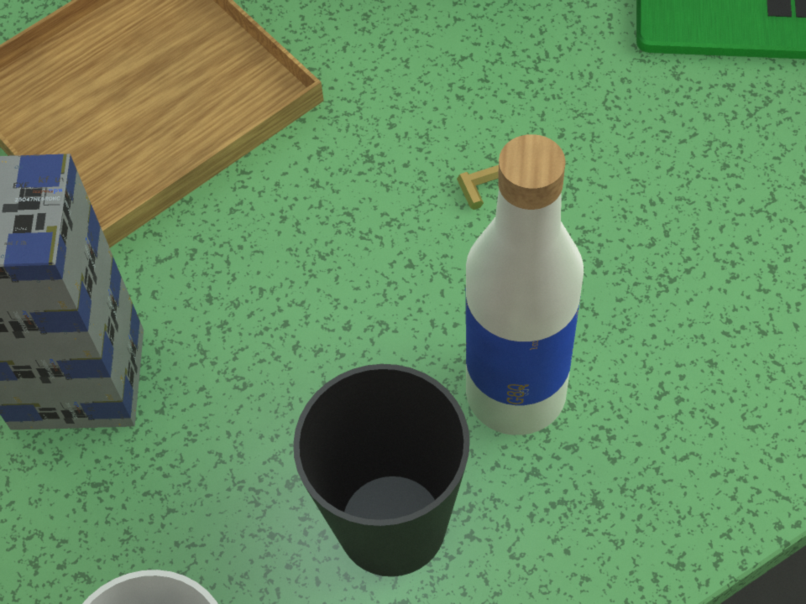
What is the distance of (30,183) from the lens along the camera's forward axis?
68.5cm

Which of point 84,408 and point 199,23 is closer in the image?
point 84,408

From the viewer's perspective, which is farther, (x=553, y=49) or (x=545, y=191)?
(x=553, y=49)

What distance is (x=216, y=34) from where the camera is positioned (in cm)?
96.8

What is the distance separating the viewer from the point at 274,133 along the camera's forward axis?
36.42 inches

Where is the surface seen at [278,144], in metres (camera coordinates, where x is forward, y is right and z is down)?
(0.921, -0.083, -0.105)

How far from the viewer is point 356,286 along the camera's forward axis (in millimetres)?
863

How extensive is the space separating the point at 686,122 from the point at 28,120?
0.443 meters

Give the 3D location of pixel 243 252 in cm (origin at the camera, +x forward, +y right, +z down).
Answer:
(87.9, -10.1, -3.1)

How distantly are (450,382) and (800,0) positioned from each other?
375 millimetres

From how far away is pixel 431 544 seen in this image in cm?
73.2

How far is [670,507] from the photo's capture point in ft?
2.565

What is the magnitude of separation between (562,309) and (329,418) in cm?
13.4

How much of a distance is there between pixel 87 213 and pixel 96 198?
18.1cm

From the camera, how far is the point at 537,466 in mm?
798

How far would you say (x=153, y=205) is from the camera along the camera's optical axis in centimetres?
88.6

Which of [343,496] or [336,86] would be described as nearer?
[343,496]

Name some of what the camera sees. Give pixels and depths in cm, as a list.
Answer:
- box (61, 305): 69.5 cm
- bottle (522, 295): 67.9 cm
